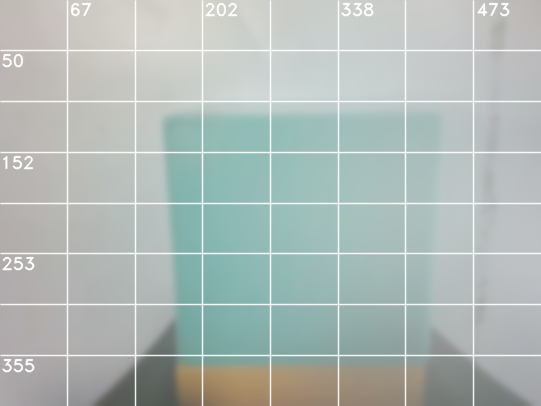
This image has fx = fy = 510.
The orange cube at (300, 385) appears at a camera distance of 9.4 centimetres.
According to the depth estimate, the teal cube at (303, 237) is 8.6 centimetres from the camera.
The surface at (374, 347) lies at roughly 9.3 centimetres from the camera.
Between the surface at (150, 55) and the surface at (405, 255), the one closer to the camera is the surface at (405, 255).
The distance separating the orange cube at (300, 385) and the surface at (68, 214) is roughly 7.0 centimetres.
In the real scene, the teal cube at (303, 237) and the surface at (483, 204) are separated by 6.1 centimetres, point to point.
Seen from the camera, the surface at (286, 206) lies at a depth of 8.5 centimetres.
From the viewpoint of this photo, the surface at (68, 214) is 12.6 centimetres away.
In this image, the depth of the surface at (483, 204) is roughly 12.6 centimetres.
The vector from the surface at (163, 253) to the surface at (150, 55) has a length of 4.7 centimetres.
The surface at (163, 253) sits 12.9 centimetres from the camera.
